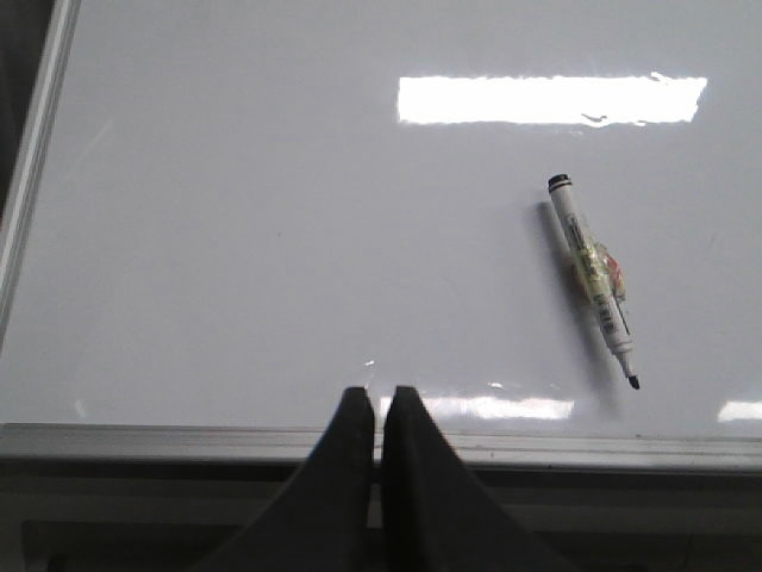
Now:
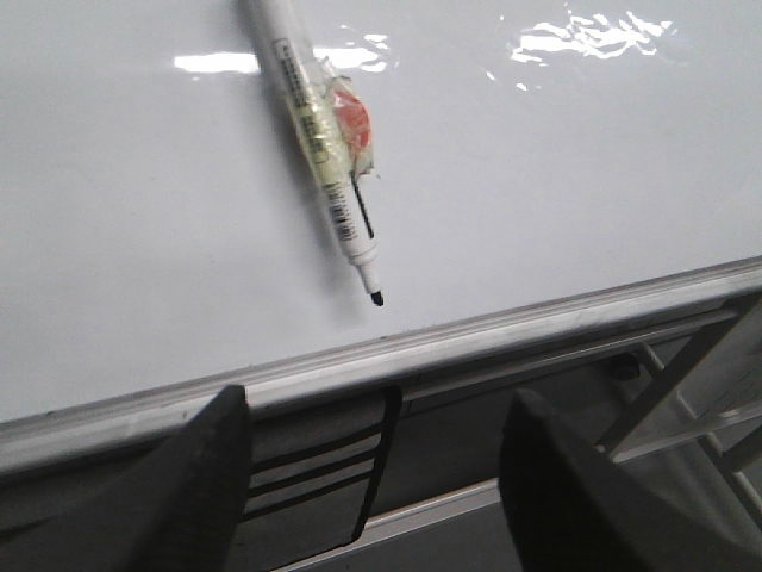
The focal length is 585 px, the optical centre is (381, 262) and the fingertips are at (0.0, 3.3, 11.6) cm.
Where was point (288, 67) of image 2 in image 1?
[574, 229]
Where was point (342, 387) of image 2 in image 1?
[607, 465]
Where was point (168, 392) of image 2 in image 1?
[481, 436]
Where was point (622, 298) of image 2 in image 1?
out of view
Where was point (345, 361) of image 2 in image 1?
[608, 446]
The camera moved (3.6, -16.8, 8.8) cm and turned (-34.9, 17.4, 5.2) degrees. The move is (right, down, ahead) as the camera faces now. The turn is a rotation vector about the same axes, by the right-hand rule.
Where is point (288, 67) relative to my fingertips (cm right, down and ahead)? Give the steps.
Match in image 1: (574, 229)
Lens distortion: small
Corrected for the turn = (574, 229) rotated by (34.9, -17.4, -5.2) degrees = (386, -198)
Shift in y = -198 - 67 = -265 px
Pixels from centre = -198 - 262 = -460 px
Depth = (focal length * move down - pixels from centre * move ahead) / shift = (585 * (-16.8) - (-460) * 8.8) / (-265) = (-9828 - (-4048)) / (-265) = -5780 / (-265) = 21.8 cm
Right of the camera = (x - centre x) * depth / focal length = (288 - 381) * 21.8 / 585 = -3.5 cm
Down from the camera = (y - centre y) * depth / focal length = (67 - 262) * 21.8 / 585 = -7.3 cm
From the fingertips = (right, down, depth) - fingertips = (-3.5, -7.3, 21.8) - (0.0, 3.3, 11.6) = (-3.5, -10.6, 10.2) cm
Would closing now pinch that exact spot? no
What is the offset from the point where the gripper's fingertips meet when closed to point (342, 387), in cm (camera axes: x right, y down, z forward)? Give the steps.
Match in image 1: (607, 465)
Lens distortion: small
Corrected for the turn = (607, 465) rotated by (34.9, -17.4, -5.2) degrees = (413, 81)
Shift in y = 81 - 387 = -306 px
Pixels from centre = 81 - 262 = -181 px
Depth = (focal length * move down - pixels from centre * move ahead) / shift = (585 * (-16.8) - (-181) * 8.8) / (-306) = (-9828 - (-1592.8)) / (-306) = -8235.2 / (-306) = 26.9 cm
Right of the camera = (x - centre x) * depth / focal length = (342 - 381) * 26.9 / 585 = -1.8 cm
Down from the camera = (y - centre y) * depth / focal length = (387 - 262) * 26.9 / 585 = 5.7 cm
From the fingertips = (right, down, depth) - fingertips = (-1.8, 5.7, 26.9) - (0.0, 3.3, 11.6) = (-1.8, 2.4, 15.3) cm
Would closing now pinch that exact spot? no
